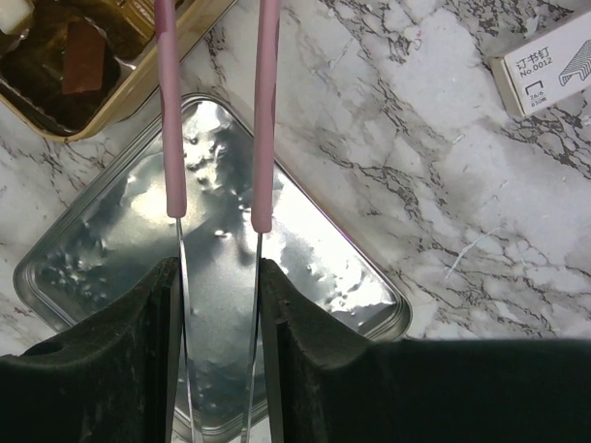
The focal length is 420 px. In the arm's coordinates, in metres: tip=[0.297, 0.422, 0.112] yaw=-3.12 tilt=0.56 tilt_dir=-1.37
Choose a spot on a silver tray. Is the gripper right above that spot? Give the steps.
Silver tray: at (111, 235)
Where the gripper would land: (246, 193)
Offset right in the picture ≈ -0.082 m
Offset up in the picture ≈ -0.028 m
Picture right, in the arm's axes = (cos(yaw), sin(yaw)) = (cos(-3.12), sin(-3.12)) = (-1.000, -0.022)
Picture up, in the arm's axes = (-sin(yaw), cos(yaw)) = (0.022, -1.000)
Move = offset right · picture right + offset up · picture up = -0.082 · (-1.000, -0.022) + (-0.028) · (0.022, -1.000) = (0.081, 0.030) m
New position = tip + move = (0.297, 0.422) + (0.081, 0.030) = (0.378, 0.452) m
Distance to move = √(0.081² + 0.030²) = 0.086 m
Lined up (within 0.02 m)? 0.086 ≥ 0.02, so no
